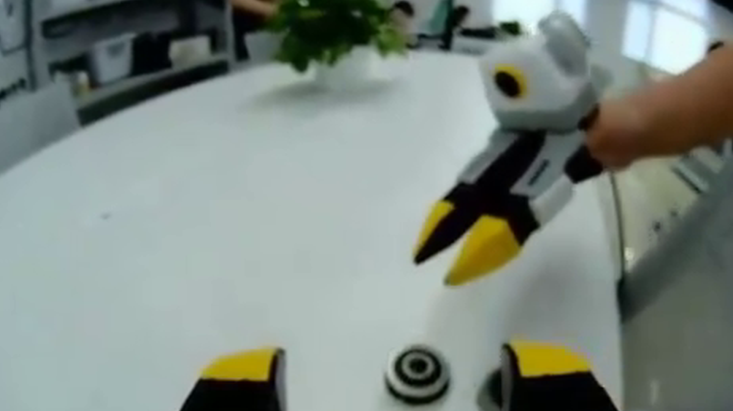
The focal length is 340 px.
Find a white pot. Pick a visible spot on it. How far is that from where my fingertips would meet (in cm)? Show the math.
Where the fingertips would meet: pixel (397, 350), depth ≈ 11.6 cm
White pot: pixel (354, 69), depth ≈ 80.6 cm
Forward = object depth - fingertip depth = 80.6 - 11.6 = 69.0 cm
Right of the fingertips ≈ -8.8 cm
Down from the fingertips ≈ -36.9 cm
Straight-line distance = √(forward² + right² + down²) = √(69.0² + (-8.8)² + (-36.9)²) = 78.7 cm
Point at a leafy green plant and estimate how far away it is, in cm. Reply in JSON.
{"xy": [330, 21], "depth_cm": 68.8}
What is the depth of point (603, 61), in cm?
396.7
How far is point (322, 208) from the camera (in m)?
0.381
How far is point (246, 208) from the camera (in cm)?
37.4
